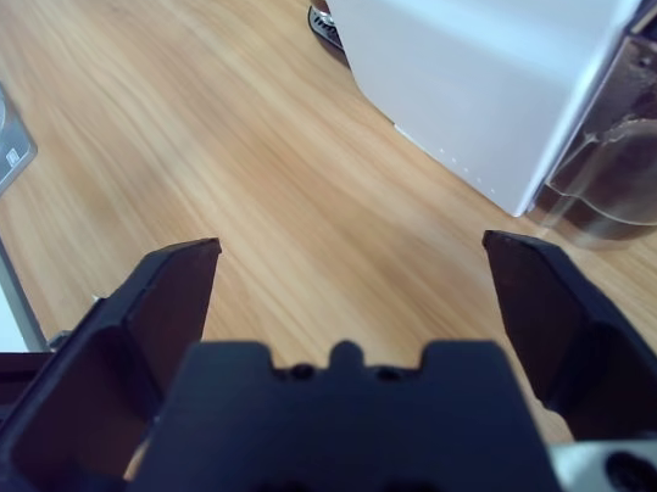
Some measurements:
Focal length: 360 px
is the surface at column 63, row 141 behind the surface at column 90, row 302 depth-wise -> yes
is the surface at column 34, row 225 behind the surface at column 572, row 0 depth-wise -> yes
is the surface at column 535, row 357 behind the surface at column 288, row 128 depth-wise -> no
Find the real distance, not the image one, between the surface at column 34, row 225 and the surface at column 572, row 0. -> 0.507 m
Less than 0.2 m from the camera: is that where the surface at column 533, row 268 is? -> yes
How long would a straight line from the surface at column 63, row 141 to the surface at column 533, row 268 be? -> 0.512 m
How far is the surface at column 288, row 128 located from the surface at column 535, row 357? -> 0.299 m
